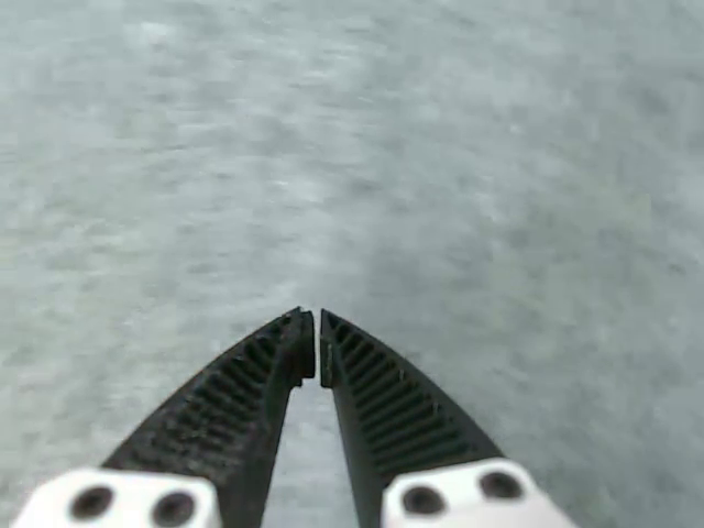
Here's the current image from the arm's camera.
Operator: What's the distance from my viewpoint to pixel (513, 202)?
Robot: 17.0 centimeters.
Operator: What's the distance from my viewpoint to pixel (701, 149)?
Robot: 17.4 centimeters.
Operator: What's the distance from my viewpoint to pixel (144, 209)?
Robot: 16.7 centimeters.
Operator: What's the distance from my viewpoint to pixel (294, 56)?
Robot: 17.3 centimeters.
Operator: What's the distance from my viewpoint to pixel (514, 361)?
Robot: 16.4 centimeters.
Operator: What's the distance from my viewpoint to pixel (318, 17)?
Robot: 17.4 centimeters.
